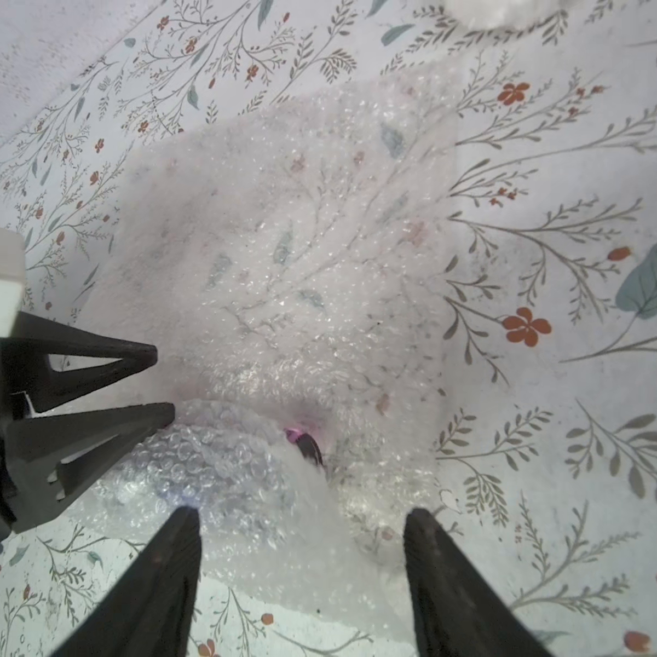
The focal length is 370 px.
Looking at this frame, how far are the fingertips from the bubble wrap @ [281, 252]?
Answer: Something like 7.6 in.
